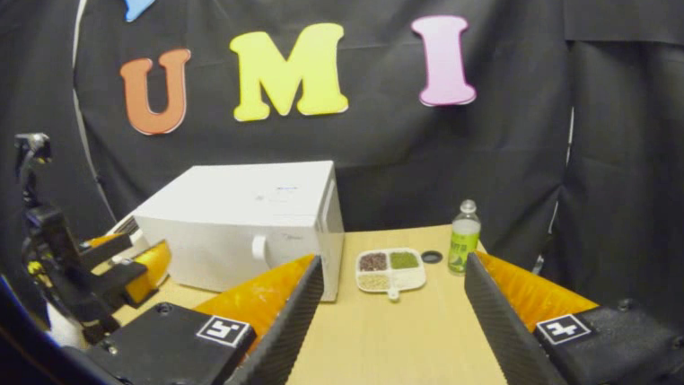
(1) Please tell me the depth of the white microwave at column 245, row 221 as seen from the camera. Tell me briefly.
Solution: Measured from the camera, the white microwave at column 245, row 221 is 0.486m away.
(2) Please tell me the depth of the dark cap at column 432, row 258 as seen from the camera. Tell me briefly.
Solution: Measured from the camera, the dark cap at column 432, row 258 is 0.679m away.
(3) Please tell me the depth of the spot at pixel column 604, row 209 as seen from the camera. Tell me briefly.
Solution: Measured from the camera, the spot at pixel column 604, row 209 is 0.622m away.
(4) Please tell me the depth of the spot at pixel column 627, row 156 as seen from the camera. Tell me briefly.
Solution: Measured from the camera, the spot at pixel column 627, row 156 is 0.493m away.
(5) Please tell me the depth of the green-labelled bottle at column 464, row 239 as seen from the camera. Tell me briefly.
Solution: Measured from the camera, the green-labelled bottle at column 464, row 239 is 0.542m away.
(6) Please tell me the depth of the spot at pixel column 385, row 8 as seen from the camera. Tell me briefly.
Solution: Measured from the camera, the spot at pixel column 385, row 8 is 0.652m away.
